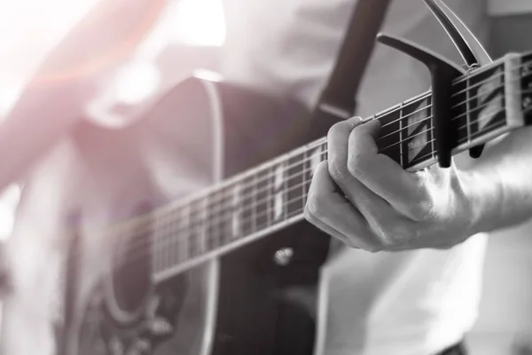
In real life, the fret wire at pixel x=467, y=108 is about 0.04 meters long.
